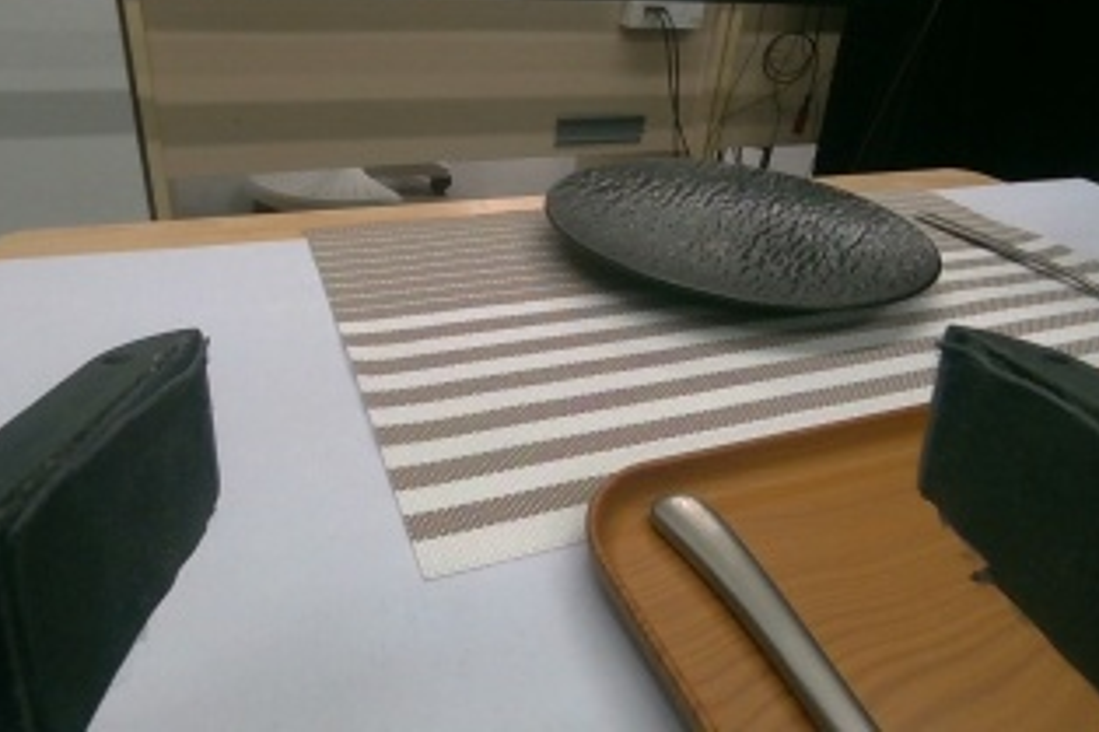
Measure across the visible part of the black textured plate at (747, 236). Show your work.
True span ~ 20.0 cm
Opposite edges: (546, 204), (940, 267)
Span in the image = sqrt((940 - 546)**2 + (267 - 204)**2) = 399 px
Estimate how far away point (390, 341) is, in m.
0.323
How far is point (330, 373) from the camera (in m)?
0.299
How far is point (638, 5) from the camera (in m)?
1.500
